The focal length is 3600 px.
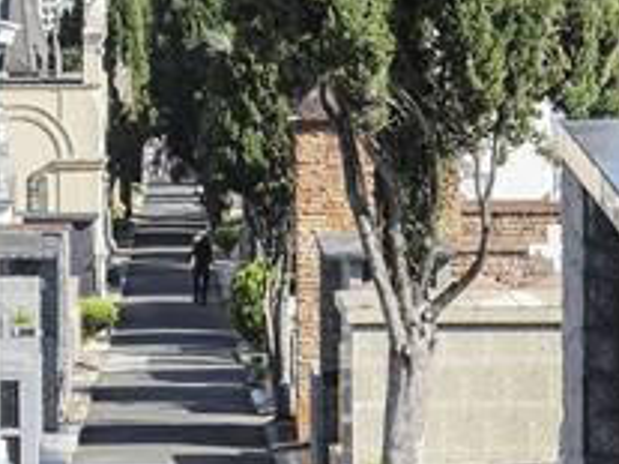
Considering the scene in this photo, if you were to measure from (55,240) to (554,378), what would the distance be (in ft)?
51.1

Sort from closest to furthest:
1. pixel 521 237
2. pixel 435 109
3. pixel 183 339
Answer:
pixel 435 109
pixel 521 237
pixel 183 339

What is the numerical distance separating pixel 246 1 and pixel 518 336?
694 centimetres

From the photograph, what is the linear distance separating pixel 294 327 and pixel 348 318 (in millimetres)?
11206

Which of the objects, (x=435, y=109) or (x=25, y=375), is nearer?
(x=435, y=109)

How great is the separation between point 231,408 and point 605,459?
114 feet

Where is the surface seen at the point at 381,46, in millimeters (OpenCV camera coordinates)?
(584, -1510, 29331)

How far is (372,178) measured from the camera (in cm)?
3405

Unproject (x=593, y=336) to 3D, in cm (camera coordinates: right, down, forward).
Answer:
(149, 55, 1889)

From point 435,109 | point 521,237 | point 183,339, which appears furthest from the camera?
point 183,339

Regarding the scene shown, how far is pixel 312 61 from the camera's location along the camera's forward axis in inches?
1168

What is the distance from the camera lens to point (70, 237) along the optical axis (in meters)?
57.1

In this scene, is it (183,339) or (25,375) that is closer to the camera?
(25,375)

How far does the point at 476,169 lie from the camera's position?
30.5m

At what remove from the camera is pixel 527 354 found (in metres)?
35.3

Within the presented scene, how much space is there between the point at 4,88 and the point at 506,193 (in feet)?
88.7

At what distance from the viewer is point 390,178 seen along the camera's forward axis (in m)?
30.7

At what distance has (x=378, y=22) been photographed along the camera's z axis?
96.0 feet

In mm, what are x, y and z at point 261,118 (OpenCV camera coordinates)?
(-640, -1520, 48170)

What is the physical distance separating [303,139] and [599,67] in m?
15.5

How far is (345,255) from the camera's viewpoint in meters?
41.5

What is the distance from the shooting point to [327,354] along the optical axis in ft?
138
